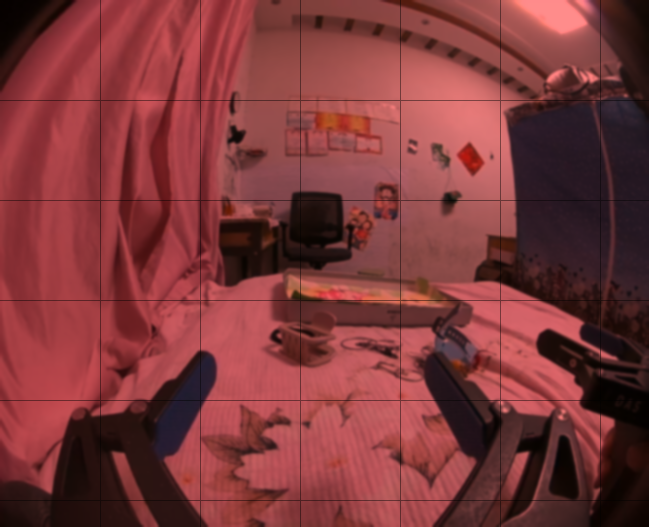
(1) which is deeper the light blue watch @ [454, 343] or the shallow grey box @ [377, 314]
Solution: The shallow grey box
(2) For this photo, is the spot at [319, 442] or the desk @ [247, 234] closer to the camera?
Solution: The spot at [319, 442]
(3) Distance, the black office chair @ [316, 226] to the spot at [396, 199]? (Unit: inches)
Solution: 34.2 inches
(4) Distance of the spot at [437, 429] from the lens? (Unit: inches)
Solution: 5.4 inches
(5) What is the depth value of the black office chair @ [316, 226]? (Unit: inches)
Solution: 81.3 inches
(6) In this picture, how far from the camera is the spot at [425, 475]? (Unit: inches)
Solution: 4.1 inches
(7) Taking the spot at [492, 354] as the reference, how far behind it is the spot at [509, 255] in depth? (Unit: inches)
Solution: 44.4 inches
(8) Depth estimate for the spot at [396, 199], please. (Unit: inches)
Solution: 89.5 inches
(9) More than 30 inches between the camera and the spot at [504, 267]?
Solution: Yes
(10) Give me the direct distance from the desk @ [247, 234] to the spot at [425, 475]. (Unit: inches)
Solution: 45.1 inches
